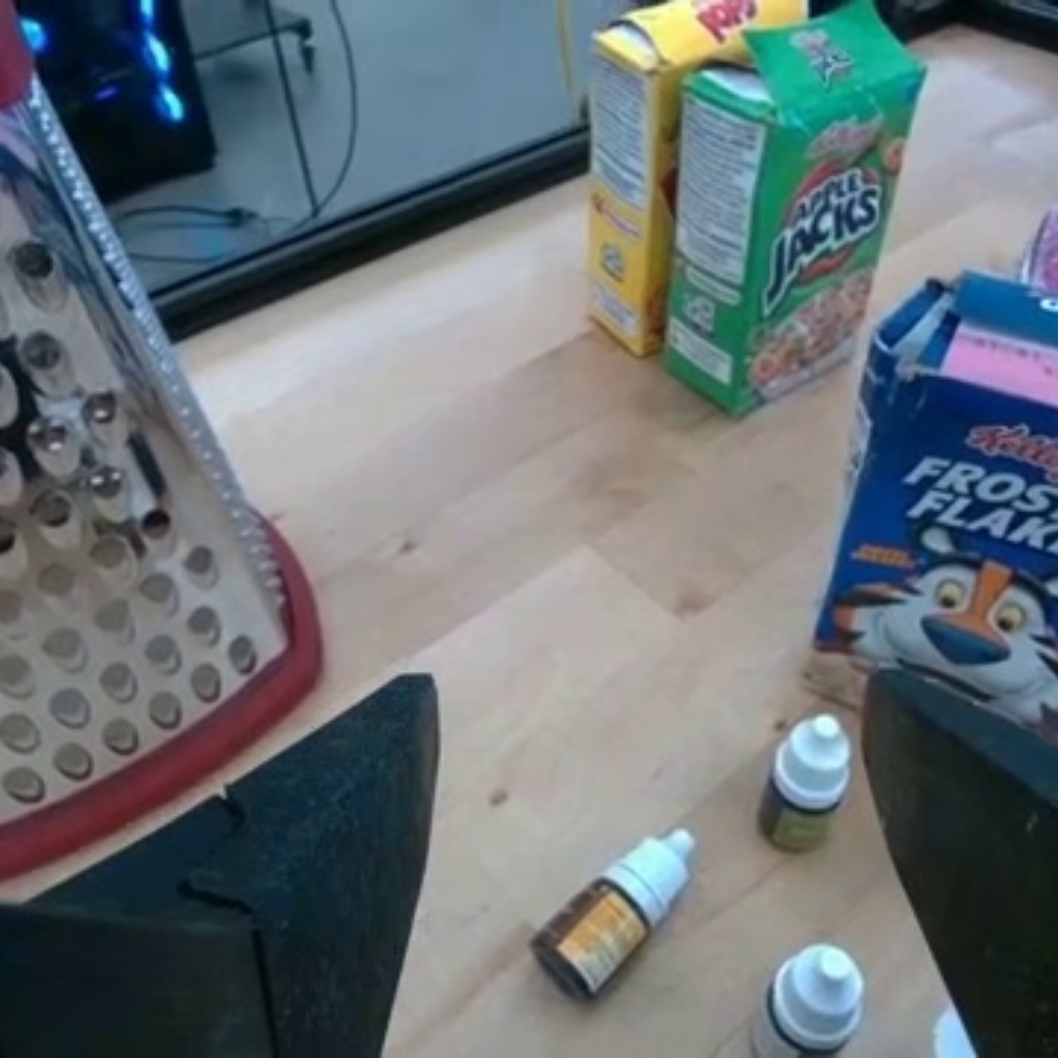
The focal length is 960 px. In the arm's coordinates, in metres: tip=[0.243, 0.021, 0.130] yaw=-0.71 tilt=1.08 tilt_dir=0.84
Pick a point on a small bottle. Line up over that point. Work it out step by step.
Small bottle: pixel (592, 938)
Where the gripper would land: (590, 1044)
Error right in the image ≈ 0.001 m
Error up in the image ≈ 0.019 m
Image right, in the arm's axes = (cos(yaw), sin(yaw)) = (cos(-0.71), sin(-0.71)) = (0.758, -0.652)
Image up, in the arm's axes = (-sin(yaw), cos(yaw)) = (0.652, 0.758)
Move = error right × image right + error up × image up = 0.001 × (0.758, -0.652) + 0.019 × (0.652, 0.758) = (0.013, 0.014) m
Target = tip + move = (0.243, 0.021) + (0.013, 0.014) = (0.256, 0.035) m
Length of the move = √(0.013² + 0.014²) = 0.019 m
Already lined up (within 0.02 m)? 0.019 < 0.02, so yes
